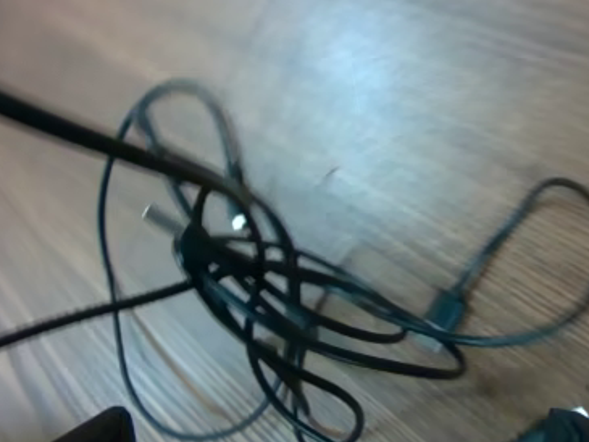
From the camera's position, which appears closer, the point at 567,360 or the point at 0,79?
the point at 567,360

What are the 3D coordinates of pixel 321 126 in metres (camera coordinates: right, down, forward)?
(0.017, -0.054, 0.306)

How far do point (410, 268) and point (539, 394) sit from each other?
0.084 meters

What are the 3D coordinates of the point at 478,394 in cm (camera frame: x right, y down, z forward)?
(8.6, 8.1, 23.4)

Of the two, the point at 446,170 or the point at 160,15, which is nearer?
the point at 446,170

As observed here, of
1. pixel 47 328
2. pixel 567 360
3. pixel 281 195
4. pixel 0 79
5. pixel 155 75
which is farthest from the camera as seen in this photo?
pixel 0 79

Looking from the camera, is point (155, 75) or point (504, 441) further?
point (155, 75)

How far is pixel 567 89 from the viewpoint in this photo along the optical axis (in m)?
0.232

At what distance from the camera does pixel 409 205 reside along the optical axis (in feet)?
0.879

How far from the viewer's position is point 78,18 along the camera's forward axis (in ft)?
1.494

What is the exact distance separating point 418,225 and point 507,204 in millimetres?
45

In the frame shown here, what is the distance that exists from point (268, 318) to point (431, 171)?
0.411 feet

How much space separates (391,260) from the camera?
0.883ft

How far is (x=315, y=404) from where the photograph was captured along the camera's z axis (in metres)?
0.281

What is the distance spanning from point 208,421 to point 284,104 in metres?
0.199

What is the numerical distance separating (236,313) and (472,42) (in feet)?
0.661

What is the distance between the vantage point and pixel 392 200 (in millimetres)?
274

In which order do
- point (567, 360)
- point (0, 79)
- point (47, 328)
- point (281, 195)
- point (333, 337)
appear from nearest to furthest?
point (567, 360) → point (333, 337) → point (281, 195) → point (47, 328) → point (0, 79)

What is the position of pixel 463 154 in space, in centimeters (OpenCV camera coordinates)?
(8.5, -3.3, 25.6)

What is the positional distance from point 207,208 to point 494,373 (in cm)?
20.2

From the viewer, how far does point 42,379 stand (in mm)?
416

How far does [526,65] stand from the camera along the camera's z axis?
9.62 inches

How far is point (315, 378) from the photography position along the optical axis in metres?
0.284
